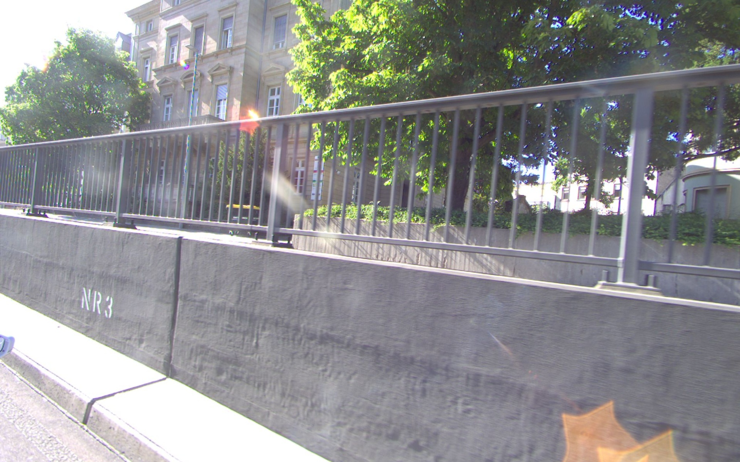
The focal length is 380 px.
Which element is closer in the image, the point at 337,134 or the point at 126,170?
the point at 337,134

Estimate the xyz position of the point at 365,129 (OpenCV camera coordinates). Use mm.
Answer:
(-40, -733, 2587)

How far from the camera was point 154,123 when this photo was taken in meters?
26.8

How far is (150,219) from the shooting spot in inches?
153

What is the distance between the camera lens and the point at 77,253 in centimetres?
396

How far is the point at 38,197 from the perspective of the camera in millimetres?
5439

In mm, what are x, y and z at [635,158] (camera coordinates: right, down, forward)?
(1283, -389, 1849)

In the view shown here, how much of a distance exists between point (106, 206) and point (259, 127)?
2.53 meters

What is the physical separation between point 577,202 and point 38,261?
6091 centimetres

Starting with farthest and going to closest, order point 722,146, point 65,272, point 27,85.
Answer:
point 27,85, point 65,272, point 722,146

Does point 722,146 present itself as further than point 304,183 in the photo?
No

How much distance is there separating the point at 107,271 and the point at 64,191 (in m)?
2.19

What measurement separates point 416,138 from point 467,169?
8960mm

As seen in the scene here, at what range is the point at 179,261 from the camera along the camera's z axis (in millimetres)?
3114

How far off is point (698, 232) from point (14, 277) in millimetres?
9996

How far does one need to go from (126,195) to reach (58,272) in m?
1.07

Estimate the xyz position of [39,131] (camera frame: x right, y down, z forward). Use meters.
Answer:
(-19.72, -6.27, 22.57)

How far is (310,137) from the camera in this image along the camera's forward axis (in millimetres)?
2924

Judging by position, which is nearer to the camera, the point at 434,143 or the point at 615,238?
the point at 434,143

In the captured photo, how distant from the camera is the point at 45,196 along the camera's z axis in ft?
17.3

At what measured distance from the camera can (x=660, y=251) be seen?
6.14 meters

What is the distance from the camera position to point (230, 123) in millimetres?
3264

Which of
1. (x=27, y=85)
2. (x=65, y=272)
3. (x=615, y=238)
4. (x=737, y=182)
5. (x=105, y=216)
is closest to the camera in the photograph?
(x=65, y=272)
